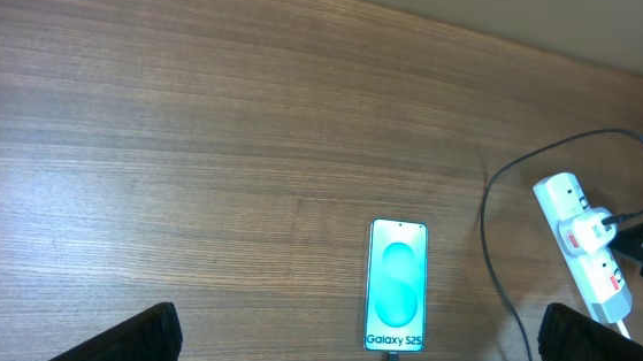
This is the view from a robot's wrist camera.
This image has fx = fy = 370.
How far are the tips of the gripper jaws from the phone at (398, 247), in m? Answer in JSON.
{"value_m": 0.344}
